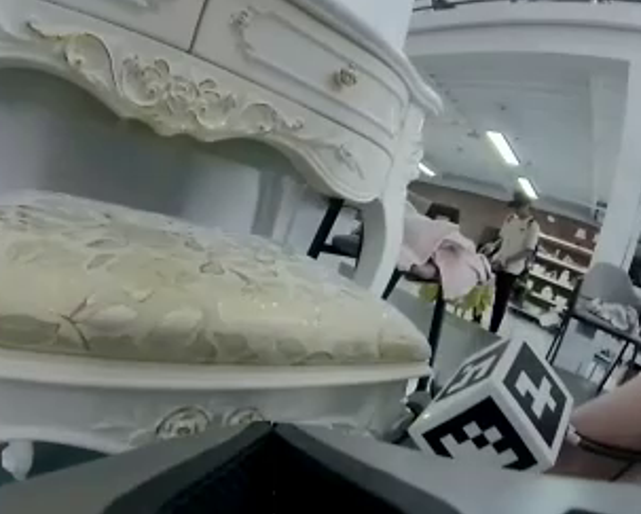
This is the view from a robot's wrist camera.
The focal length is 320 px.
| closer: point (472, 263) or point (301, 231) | point (472, 263) |
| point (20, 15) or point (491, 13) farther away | point (491, 13) |
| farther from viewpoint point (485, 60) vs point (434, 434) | point (485, 60) |
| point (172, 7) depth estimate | 10.5 inches |
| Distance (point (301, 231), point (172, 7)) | 28.4 inches |
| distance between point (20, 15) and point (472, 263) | 33.8 inches |
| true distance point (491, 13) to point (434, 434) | 151.4 inches |
